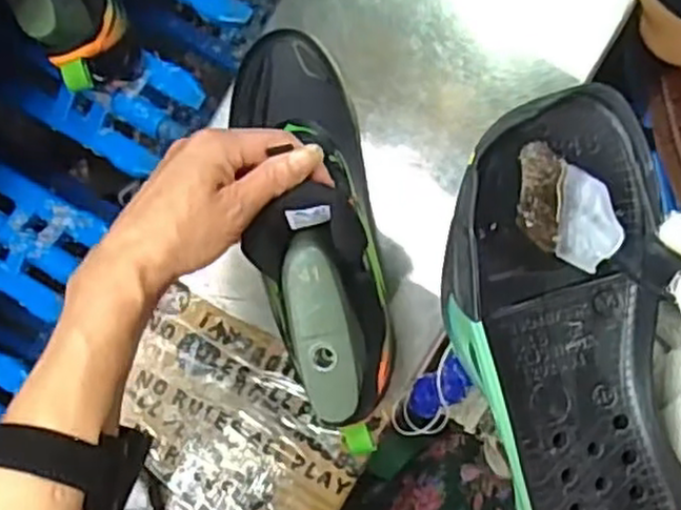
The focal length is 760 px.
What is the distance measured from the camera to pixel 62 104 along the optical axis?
669mm

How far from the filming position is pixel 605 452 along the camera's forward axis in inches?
12.82

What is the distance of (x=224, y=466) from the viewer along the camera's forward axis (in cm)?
59.1

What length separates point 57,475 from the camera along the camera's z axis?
1.098 ft

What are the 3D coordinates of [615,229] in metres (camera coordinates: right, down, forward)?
(0.116, -0.011, 0.315)

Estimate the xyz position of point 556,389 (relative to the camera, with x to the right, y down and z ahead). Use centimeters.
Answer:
(9.6, 6.0, 32.7)

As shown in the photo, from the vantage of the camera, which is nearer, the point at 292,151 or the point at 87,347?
the point at 87,347

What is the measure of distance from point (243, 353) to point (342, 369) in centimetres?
16.4

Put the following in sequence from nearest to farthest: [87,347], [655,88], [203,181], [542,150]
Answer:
[542,150]
[87,347]
[203,181]
[655,88]

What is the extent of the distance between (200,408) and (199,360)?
3.8 cm

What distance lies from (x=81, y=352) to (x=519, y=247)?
20.7 centimetres

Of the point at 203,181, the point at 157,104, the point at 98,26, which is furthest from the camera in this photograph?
the point at 157,104

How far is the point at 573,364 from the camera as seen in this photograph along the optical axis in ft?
1.08

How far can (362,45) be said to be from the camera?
597mm

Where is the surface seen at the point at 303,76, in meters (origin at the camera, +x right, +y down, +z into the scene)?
(-0.025, -0.125, 0.556)

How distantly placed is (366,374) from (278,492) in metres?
0.16

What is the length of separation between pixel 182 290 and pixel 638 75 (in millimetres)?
545

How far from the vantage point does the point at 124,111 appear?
2.107 feet

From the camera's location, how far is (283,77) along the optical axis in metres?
0.56

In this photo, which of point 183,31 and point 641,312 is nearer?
point 641,312

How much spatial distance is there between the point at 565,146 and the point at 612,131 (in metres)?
0.02

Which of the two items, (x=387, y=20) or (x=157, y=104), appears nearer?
(x=387, y=20)

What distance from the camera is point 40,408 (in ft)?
1.13
